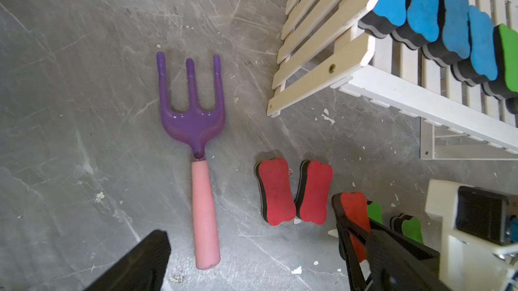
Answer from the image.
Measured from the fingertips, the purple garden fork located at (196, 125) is 174mm away.
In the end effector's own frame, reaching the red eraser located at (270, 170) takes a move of 8mm to the right, 74mm down and 140mm forward.
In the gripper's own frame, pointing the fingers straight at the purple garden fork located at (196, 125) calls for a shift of 78mm to the left and 24mm down.
